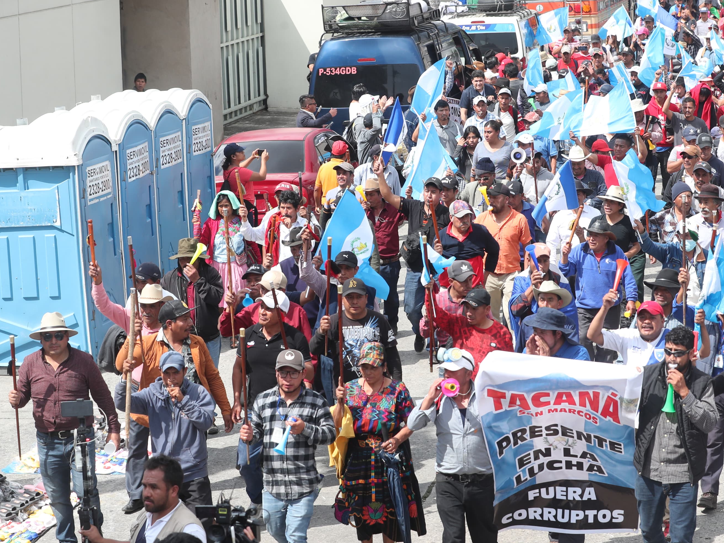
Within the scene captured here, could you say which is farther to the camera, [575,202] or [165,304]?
[575,202]

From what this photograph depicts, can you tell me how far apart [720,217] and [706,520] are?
3.67 metres

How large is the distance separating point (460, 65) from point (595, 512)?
16.4 m

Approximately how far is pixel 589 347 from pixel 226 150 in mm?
6480

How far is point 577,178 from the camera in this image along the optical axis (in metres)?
13.0

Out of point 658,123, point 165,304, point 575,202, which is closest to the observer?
point 165,304

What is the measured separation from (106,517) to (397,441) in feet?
9.00

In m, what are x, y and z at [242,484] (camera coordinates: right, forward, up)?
(-0.86, 10.03, -1.53)

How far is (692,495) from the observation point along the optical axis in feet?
24.5

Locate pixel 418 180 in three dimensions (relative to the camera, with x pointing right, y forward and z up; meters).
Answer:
(0.59, 14.29, 0.94)

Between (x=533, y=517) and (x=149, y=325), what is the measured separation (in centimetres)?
324

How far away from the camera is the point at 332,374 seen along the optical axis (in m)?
9.51

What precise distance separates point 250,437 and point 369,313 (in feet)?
5.23

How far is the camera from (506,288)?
14.6 meters

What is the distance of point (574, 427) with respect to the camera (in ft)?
25.3

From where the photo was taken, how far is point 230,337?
10573 mm

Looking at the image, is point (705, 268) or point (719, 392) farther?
point (705, 268)

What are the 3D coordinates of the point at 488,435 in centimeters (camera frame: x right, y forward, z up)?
(71, 770, -91)

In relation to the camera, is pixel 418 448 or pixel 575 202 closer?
pixel 418 448

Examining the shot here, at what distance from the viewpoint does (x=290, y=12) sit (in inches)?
1203

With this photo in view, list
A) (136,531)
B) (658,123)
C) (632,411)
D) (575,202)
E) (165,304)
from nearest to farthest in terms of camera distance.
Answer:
(136,531) < (632,411) < (165,304) < (575,202) < (658,123)

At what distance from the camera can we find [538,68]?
21.7 metres

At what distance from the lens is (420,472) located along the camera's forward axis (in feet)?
33.4
